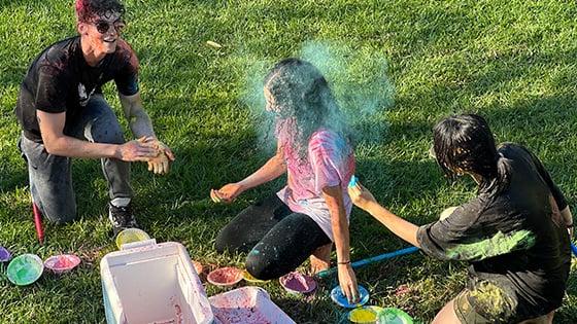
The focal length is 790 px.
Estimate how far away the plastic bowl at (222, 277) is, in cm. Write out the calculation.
Endpoints: (206, 276), (243, 276)
Physical span ≈ 15.3 cm
Apparent span = 243 − 206 = 37 px
Depth = focal length × physical span / apparent span = 790 × 15.3 / 37 = 326.7 cm
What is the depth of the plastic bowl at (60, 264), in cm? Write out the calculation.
Endpoints: (44, 267), (80, 259)
Physical span ≈ 15.5 cm
Apparent span = √((80 − 44)² + (267 − 259)²) = 37 px
Depth = focal length × physical span / apparent span = 790 × 15.5 / 37 = 330.9 cm
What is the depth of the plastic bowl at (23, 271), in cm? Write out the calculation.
Endpoints: (6, 269), (43, 269)
Physical span ≈ 15.5 cm
Apparent span = 43 − 6 = 37 px
Depth = focal length × physical span / apparent span = 790 × 15.5 / 37 = 330.9 cm
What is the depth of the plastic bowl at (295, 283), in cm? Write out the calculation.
Endpoints: (279, 282), (316, 282)
Physical span ≈ 15.3 cm
Apparent span = 316 − 279 = 37 px
Depth = focal length × physical span / apparent span = 790 × 15.3 / 37 = 326.7 cm
